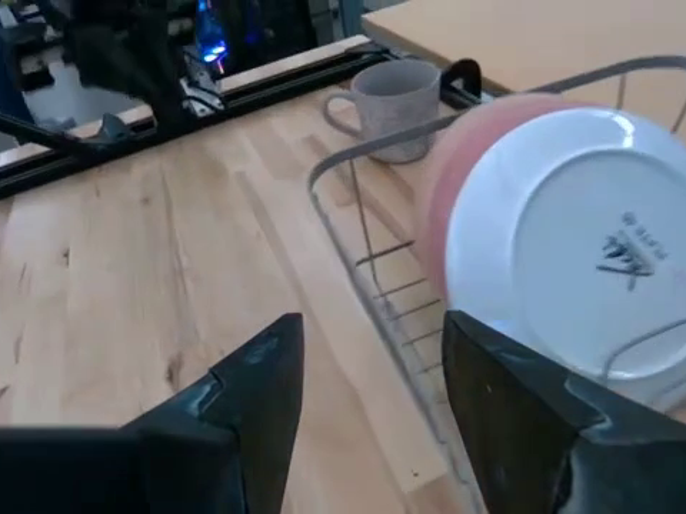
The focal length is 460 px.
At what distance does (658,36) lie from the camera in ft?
2.360

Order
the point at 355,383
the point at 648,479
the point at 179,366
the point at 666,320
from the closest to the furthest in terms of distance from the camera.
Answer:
the point at 648,479 → the point at 666,320 → the point at 355,383 → the point at 179,366

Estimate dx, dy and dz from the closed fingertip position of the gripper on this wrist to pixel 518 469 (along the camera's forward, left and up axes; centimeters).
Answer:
(-3.7, -1.9, -1.5)

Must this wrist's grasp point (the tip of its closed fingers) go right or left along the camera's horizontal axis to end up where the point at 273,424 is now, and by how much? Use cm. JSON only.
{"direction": "left", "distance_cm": 1.9}

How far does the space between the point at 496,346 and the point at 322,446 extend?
276 mm

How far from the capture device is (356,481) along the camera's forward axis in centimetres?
30.9

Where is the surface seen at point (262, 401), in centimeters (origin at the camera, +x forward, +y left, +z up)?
(6.7, 1.2, -2.1)

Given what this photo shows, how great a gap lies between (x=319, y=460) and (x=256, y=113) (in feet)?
1.902

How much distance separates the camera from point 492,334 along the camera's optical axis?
0.300 feet

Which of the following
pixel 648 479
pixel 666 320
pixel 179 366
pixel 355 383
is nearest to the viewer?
pixel 648 479

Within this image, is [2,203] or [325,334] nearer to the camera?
[325,334]

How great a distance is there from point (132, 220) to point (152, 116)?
10.20 inches

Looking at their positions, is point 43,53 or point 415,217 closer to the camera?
point 415,217

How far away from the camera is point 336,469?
317 millimetres

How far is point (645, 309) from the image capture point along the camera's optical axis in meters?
0.287

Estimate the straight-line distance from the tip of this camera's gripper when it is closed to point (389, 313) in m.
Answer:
0.298

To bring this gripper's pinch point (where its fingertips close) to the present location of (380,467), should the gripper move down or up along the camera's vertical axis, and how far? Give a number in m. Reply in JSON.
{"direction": "down", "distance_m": 0.123}

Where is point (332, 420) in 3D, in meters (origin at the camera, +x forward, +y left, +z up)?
(0.342, 0.008, -0.120)

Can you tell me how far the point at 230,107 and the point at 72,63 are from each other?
1.164ft

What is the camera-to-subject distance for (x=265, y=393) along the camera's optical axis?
0.069m

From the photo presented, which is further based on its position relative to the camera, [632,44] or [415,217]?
[632,44]

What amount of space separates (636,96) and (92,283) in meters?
0.700

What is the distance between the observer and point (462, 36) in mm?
849

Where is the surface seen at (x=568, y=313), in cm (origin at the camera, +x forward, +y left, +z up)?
(28.1, -13.4, -3.4)

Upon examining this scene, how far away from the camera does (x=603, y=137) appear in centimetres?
29.7

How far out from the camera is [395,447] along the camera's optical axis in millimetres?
321

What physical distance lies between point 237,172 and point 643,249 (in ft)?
1.568
